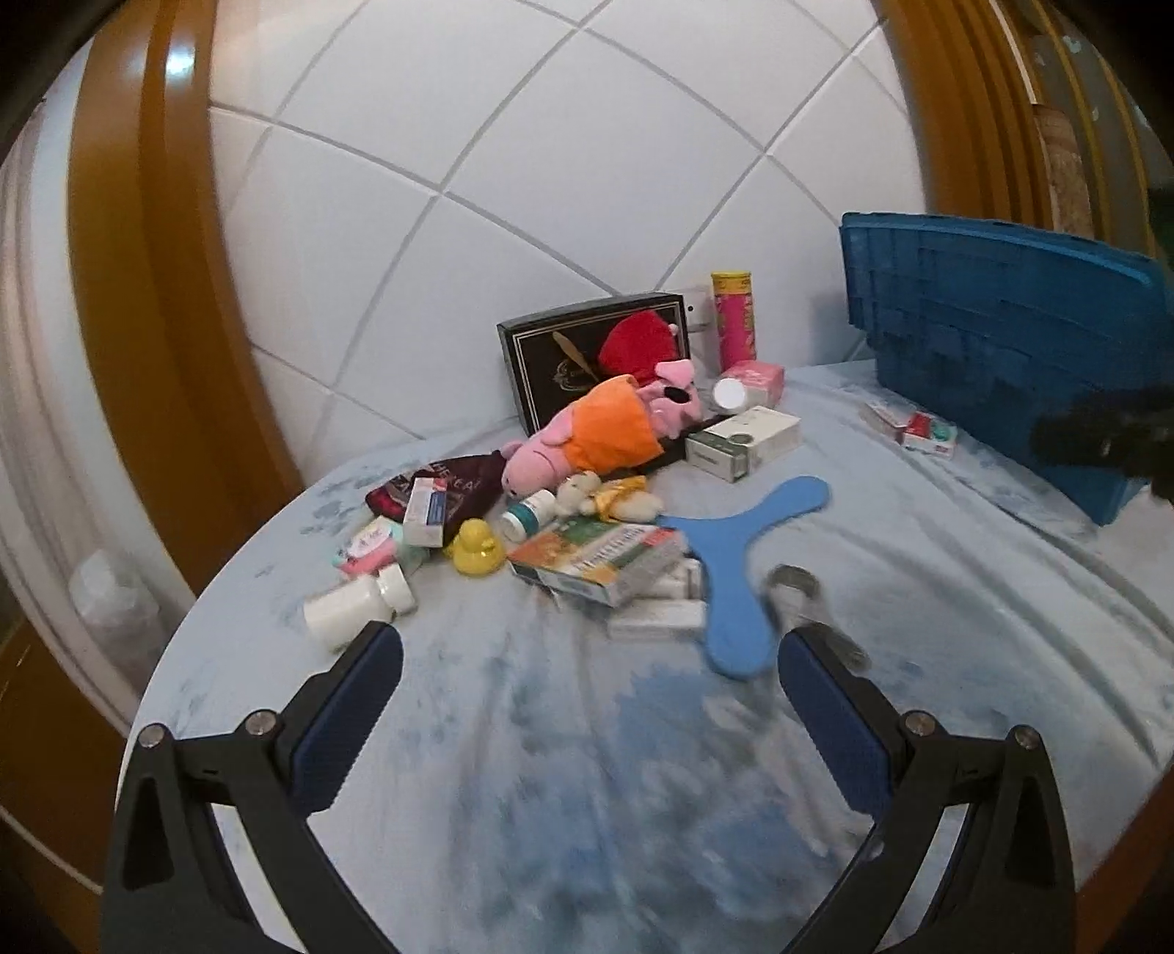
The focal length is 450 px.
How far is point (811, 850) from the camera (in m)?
0.159
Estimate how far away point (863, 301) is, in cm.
58.3
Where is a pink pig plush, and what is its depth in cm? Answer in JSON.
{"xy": [613, 428], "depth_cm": 46.1}
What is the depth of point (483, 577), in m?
0.420
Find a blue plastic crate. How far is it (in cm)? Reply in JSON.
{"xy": [947, 343], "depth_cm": 42.0}
